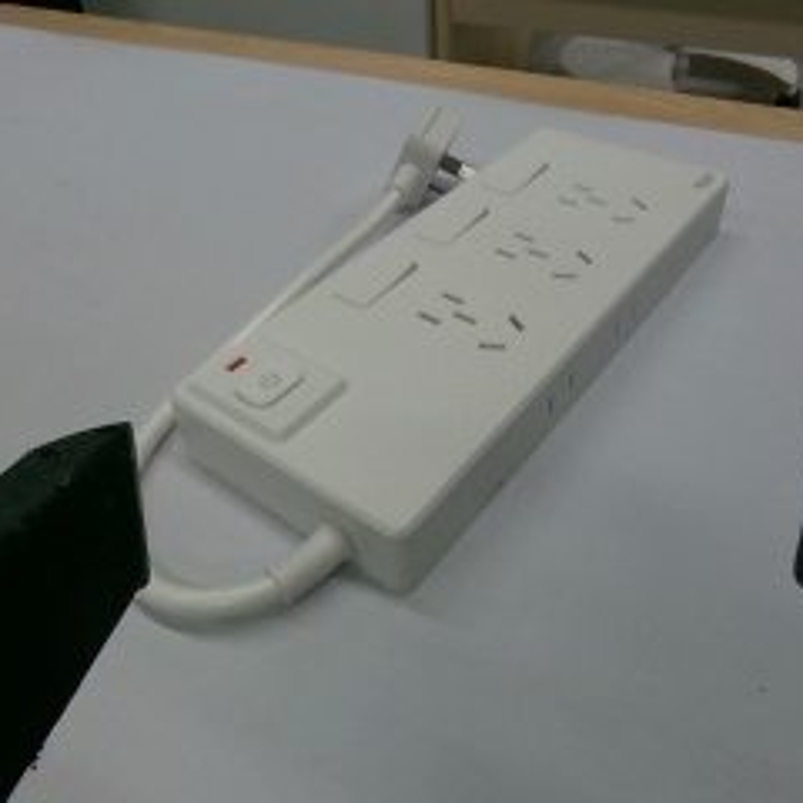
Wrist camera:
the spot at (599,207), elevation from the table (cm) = 2.5
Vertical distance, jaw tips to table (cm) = 7.9
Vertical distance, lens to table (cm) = 16.2
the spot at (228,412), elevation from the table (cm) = 2.4
